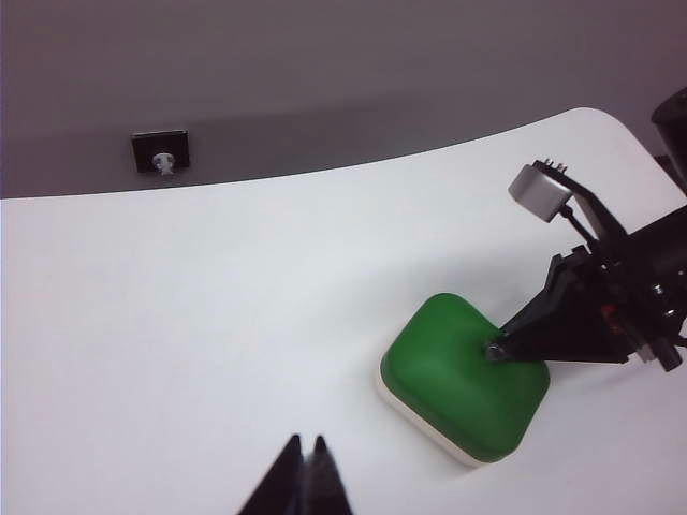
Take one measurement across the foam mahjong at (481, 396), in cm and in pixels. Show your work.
Physical size ≈ 10.2 cm
Opposite edges: (401, 332), (525, 432)
Size in the image = √((525 − 401)² + (432 − 332)²) = 159 px
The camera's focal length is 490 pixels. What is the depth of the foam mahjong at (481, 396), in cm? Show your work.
Distance from the camera = focal length × physical size / size in the image = 490 × 10.2 / 159 = 31.4 cm
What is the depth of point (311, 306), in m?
0.387
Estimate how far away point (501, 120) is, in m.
1.061
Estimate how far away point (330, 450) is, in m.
0.331
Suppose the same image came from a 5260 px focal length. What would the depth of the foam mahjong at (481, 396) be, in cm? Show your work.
Distance from the camera = focal length × physical size / size in the image = 5260 × 10.2 / 159 = 337.4 cm
